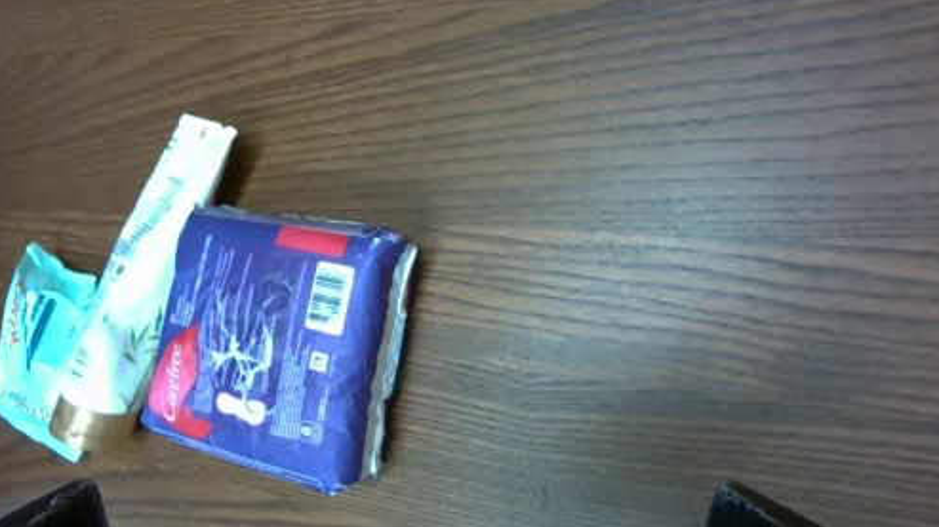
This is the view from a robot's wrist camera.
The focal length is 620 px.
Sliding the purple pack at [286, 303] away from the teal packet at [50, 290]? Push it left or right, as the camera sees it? Right.
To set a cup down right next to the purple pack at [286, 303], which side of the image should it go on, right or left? Left.
